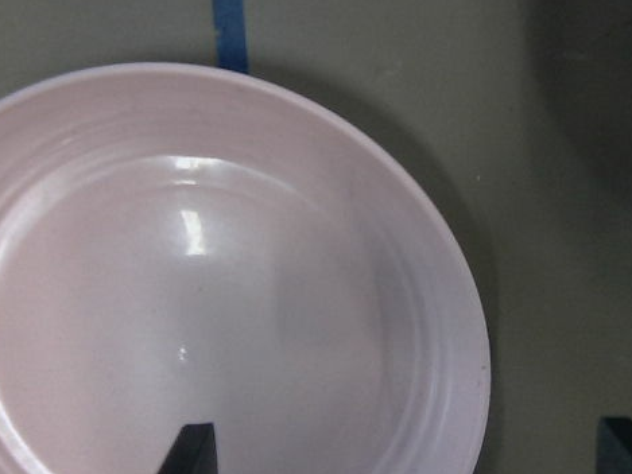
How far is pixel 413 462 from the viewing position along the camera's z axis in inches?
8.23

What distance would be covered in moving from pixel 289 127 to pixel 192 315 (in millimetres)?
68

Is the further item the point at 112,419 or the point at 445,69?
the point at 112,419

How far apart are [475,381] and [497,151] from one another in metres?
0.073

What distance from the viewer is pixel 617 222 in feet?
0.644

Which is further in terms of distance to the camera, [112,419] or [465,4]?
[112,419]

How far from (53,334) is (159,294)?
0.128 ft

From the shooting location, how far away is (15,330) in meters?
0.211

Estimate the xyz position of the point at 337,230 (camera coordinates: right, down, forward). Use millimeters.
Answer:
(7, -2, 193)

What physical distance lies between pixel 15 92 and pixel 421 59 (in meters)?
0.119

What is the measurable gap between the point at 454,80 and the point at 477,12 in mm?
21

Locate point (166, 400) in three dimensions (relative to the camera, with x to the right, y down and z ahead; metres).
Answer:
(-0.049, 0.054, 0.210)

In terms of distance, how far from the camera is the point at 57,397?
0.705ft

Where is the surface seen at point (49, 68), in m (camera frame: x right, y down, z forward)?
(-0.082, -0.052, 0.196)

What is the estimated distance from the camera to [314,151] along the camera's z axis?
0.188m

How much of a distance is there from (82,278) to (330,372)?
3.34 inches

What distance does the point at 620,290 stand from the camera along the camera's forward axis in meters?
0.200

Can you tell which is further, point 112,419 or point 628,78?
point 112,419

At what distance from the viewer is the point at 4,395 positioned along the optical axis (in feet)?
0.712

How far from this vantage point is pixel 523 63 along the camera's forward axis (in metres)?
0.188

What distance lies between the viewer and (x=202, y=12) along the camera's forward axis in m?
0.190
